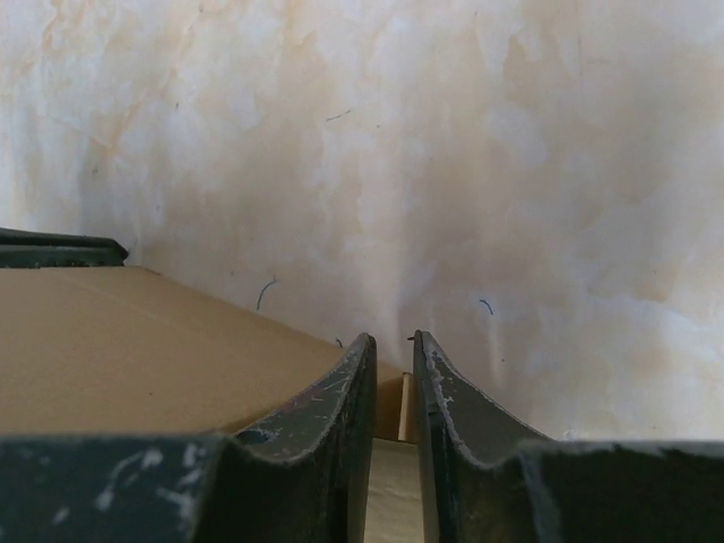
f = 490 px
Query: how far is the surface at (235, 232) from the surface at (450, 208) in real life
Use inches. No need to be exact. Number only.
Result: 4
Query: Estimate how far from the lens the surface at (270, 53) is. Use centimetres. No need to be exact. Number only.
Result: 21
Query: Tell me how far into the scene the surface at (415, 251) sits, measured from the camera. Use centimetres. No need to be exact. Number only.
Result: 18
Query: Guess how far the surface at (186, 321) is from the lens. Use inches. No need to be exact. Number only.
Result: 8
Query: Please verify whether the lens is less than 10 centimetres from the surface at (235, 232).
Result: no
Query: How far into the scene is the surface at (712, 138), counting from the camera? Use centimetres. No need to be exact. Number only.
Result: 12
